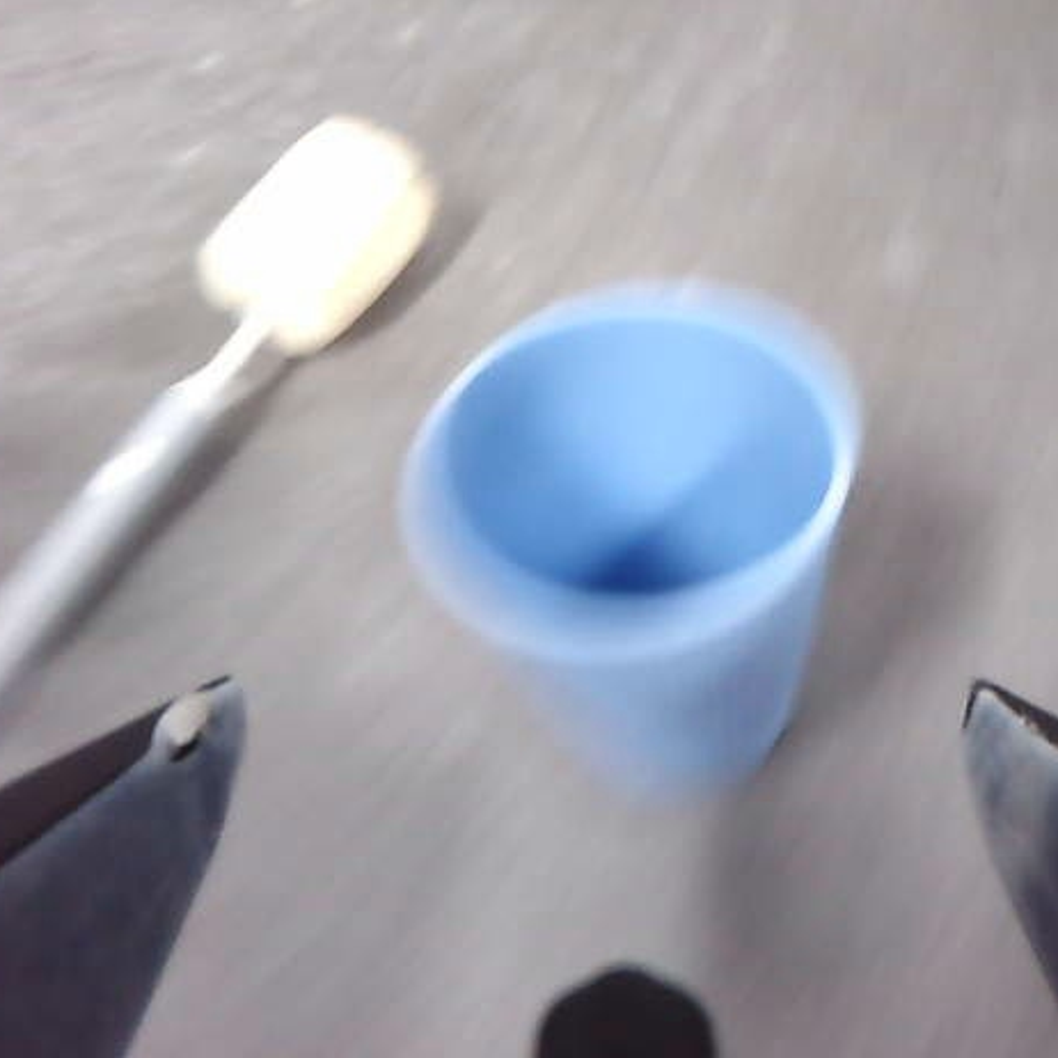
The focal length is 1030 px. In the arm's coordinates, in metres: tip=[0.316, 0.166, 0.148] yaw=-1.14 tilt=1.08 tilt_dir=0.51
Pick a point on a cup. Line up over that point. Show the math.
Cup: pixel (628, 475)
Spot straight below the gripper: (680, 987)
Error right in the picture ≈ -0.004 m
Error up in the picture ≈ 0.099 m
Picture right, in the arm's axes = (cos(yaw), sin(yaw)) = (cos(-1.14), sin(-1.14)) = (0.418, -0.909)
Picture up, in the arm's axes = (-sin(yaw), cos(yaw)) = (0.909, 0.418)
Move = error right × picture right + error up × picture up = -0.004 × (0.418, -0.909) + 0.099 × (0.909, 0.418) = (0.088, 0.045) m
Goal = tip + move = (0.316, 0.166) + (0.088, 0.045) = (0.404, 0.211) m
Length of the move = √(0.088² + 0.045²) = 0.099 m
Lined up to begin with (within 0.02 m)? 0.099 ≥ 0.02, so no
